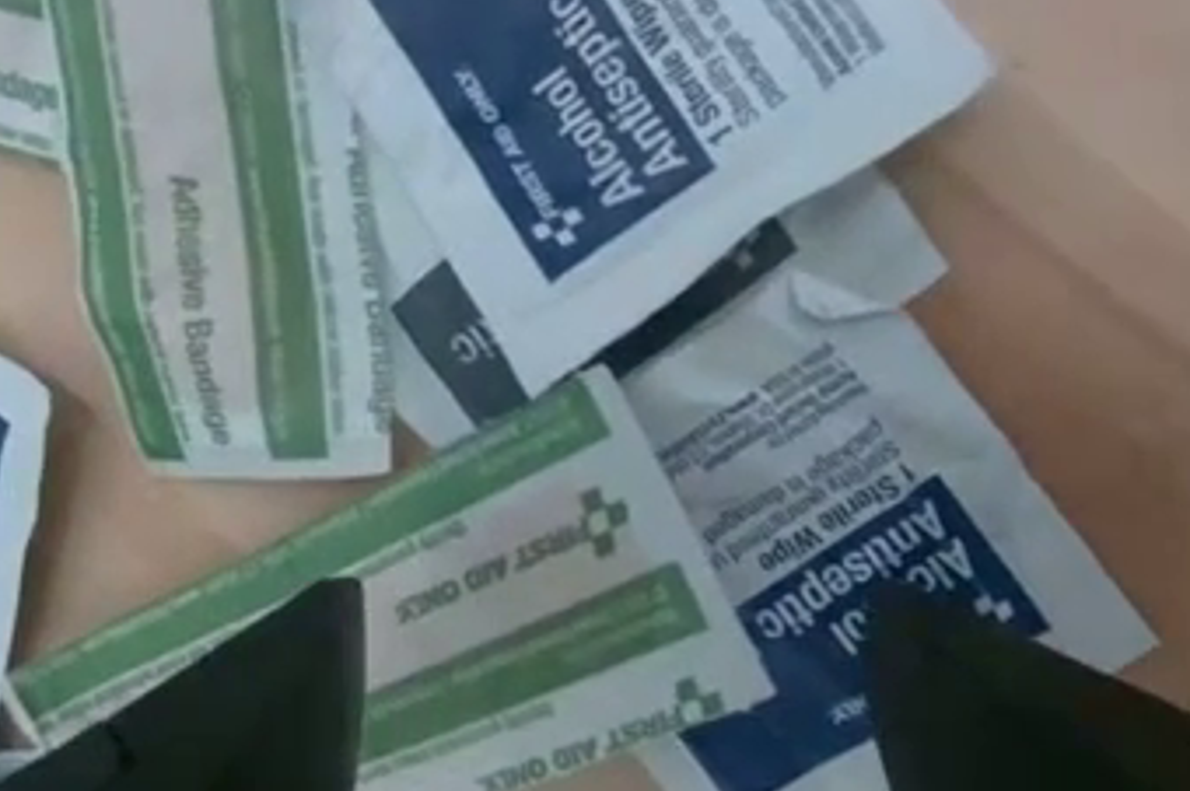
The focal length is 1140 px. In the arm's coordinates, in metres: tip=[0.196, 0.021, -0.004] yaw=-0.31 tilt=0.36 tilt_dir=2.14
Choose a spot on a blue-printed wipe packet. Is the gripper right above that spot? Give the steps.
Blue-printed wipe packet: pixel (894, 586)
Going straight down, the gripper lands at: (637, 613)
Offset right in the picture ≈ 0.025 m
Offset up in the picture ≈ 0.005 m
Picture right, in the arm's axes = (cos(yaw), sin(yaw)) = (cos(-0.31), sin(-0.31)) = (0.952, -0.305)
Picture up, in the arm's axes = (-sin(yaw), cos(yaw)) = (0.305, 0.952)
Move = offset right · picture right + offset up · picture up = 0.025 · (0.952, -0.305) + 0.005 · (0.305, 0.952) = (0.025, -0.003) m
Goal = tip + move = (0.196, 0.021) + (0.025, -0.003) = (0.221, 0.018) m
Length of the move = √(0.025² + (-0.003)²) = 0.025 m
Lined up (within 0.02 m)? 0.025 ≥ 0.02, so no
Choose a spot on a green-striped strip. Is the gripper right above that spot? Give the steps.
Green-striped strip: pixel (407, 624)
Going straight down, the gripper lands at: (637, 613)
Offset right in the picture ≈ -0.025 m
Offset up in the picture ≈ -0.004 m
Picture right, in the arm's axes = (cos(yaw), sin(yaw)) = (cos(-0.31), sin(-0.31)) = (0.952, -0.305)
Picture up, in the arm's axes = (-sin(yaw), cos(yaw)) = (0.305, 0.952)
Move = offset right · picture right + offset up · picture up = -0.025 · (0.952, -0.305) + (-0.004) · (0.305, 0.952) = (-0.025, 0.004) m
Goal = tip + move = (0.196, 0.021) + (-0.025, 0.004) = (0.171, 0.025) m
Length of the move = √((-0.025)² + 0.004²) = 0.025 m
Lined up (within 0.02 m)? 0.025 ≥ 0.02, so no
